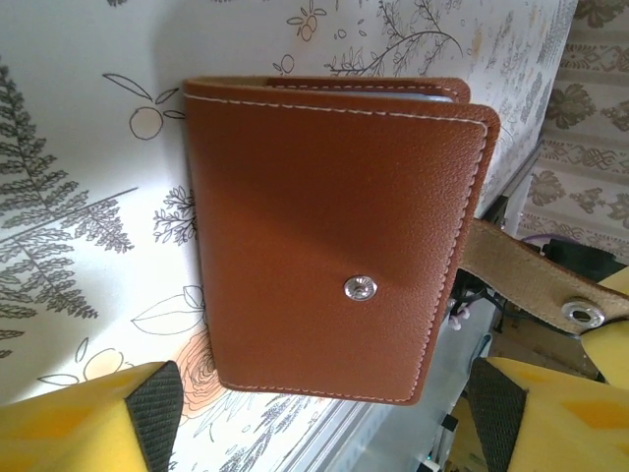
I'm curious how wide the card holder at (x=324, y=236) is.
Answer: 7.2 cm
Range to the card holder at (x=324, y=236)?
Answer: 10.2 cm
